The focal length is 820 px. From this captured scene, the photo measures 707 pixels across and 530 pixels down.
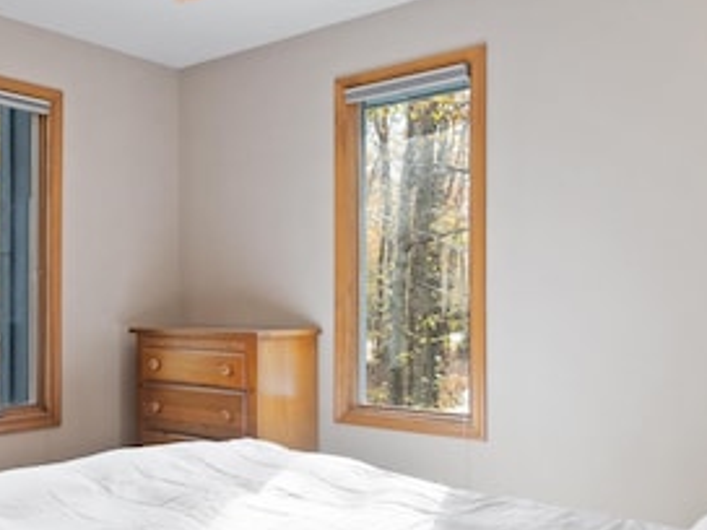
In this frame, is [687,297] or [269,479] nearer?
[269,479]

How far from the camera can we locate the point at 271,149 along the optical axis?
13.3 feet

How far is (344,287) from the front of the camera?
151 inches

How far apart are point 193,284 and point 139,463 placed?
221 cm

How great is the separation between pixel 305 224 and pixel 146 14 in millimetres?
1208

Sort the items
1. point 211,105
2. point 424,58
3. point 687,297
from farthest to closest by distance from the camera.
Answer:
point 211,105 > point 424,58 > point 687,297

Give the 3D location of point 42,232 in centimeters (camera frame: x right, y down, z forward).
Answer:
(-147, -16, 370)

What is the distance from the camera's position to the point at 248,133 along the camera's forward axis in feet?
13.6

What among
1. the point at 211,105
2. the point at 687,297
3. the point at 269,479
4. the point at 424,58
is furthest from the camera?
the point at 211,105

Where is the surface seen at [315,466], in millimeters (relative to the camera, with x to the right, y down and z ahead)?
(-117, 573, 2342)

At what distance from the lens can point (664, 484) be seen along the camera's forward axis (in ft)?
10.1

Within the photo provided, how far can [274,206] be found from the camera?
159 inches

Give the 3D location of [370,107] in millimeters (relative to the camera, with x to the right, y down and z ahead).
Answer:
(52, -720, 3883)

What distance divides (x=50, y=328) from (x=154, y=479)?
182 cm

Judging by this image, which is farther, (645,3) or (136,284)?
(136,284)

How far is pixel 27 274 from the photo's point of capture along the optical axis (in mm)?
3687

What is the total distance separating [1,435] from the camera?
3416 millimetres

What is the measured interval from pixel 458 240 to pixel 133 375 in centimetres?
174

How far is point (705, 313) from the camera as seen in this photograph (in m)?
3.02

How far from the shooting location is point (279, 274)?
4.01 meters

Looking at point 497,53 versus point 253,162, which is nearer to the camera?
point 497,53

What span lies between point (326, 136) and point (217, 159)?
69 centimetres

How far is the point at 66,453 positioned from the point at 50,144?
1478 mm
